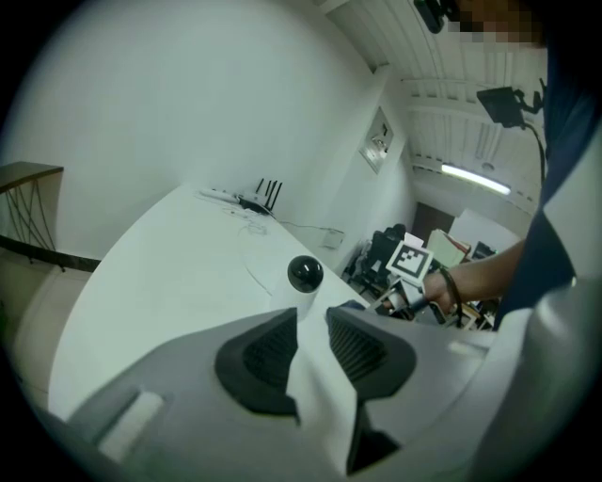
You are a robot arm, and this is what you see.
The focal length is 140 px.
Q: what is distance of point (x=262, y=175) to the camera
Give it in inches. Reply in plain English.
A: Looks like 40.1 inches.
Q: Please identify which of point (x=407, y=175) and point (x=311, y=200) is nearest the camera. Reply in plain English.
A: Going with point (x=311, y=200).
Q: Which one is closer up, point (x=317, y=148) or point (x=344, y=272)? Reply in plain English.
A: Point (x=317, y=148) is the nearer one.
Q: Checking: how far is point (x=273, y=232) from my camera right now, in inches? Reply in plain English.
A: I'd estimate 25.7 inches.
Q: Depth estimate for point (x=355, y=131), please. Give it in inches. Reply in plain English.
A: Around 43.6 inches.
